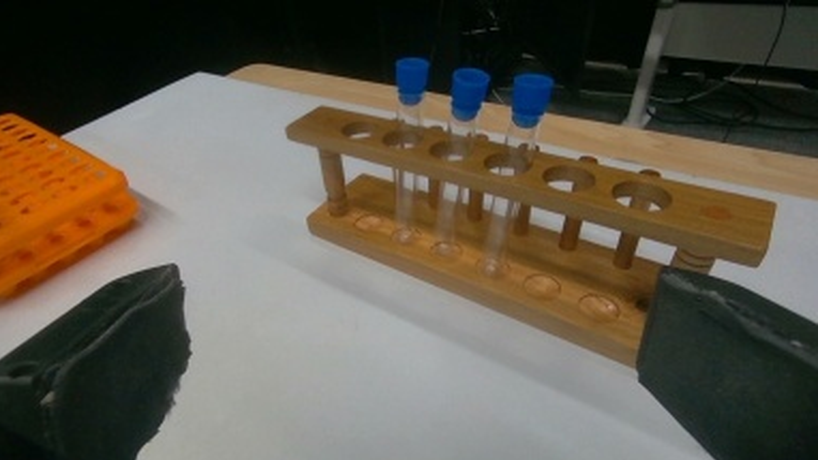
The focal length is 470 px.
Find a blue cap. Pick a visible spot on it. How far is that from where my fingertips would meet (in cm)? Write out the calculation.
Where the fingertips would meet: pixel (400, 283), depth ≈ 11.2 cm
Blue cap: pixel (470, 80), depth ≈ 21.4 cm
Forward = object depth − fingertip depth = 21.4 − 11.2 = 10.2 cm
Right of the fingertips ≈ 4.0 cm
Down from the fingertips ≈ -8.8 cm
Straight-line distance = √(forward² + right² + down²) = √(10.2² + 4.0² + (-8.8)²) = 14.1 cm
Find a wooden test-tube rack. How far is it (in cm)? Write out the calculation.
Location: (572, 285)
Edge pixels: (496, 309), (535, 155)
Size in the image = √((535 − 496)² + (309 − 155)²) = 159 px
Physical size ≈ 8.8 cm
Distance = focal length × physical size / size in the image = 470 × 8.8 / 159 = 26.0 cm
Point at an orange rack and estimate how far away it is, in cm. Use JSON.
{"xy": [41, 202], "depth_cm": 32.8}
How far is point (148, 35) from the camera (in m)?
1.181
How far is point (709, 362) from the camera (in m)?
0.072
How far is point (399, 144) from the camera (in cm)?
26.3
